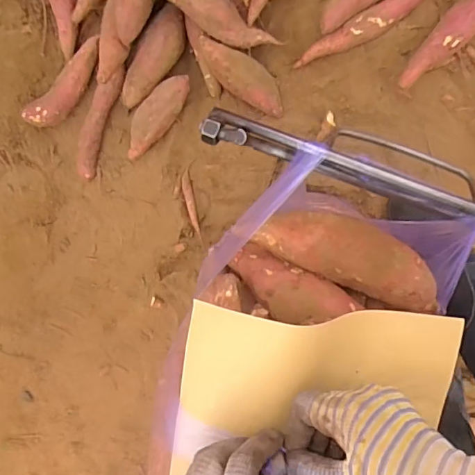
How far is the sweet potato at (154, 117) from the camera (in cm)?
95.6
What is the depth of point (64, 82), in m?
0.950
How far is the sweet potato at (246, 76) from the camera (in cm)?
91.2
